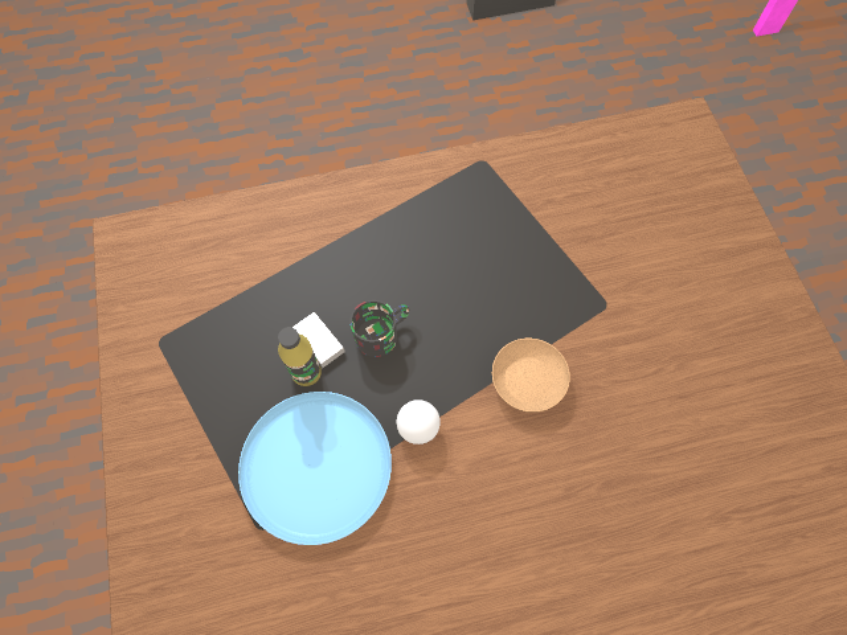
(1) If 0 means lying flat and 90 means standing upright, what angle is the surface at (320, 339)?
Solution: 0 degrees.
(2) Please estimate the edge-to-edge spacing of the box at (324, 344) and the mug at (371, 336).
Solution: 2.2cm.
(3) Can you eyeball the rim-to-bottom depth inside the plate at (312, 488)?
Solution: 1.7cm.
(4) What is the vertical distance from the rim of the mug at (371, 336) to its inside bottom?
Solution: 6.6cm.
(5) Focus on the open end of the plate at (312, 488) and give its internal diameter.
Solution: 23.2cm.
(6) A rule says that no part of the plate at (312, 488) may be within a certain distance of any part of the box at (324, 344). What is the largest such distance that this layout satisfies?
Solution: 4.8cm.
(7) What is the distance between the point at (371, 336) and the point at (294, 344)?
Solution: 19.1cm.
